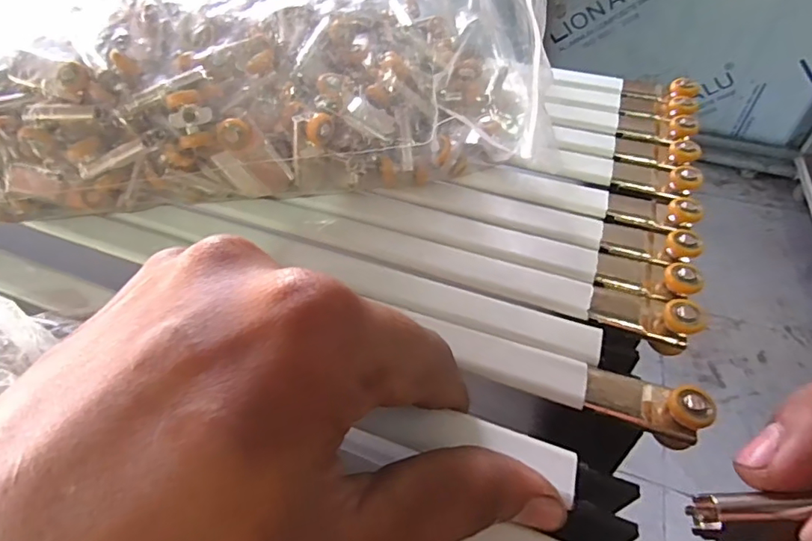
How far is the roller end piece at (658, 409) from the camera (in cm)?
15.6
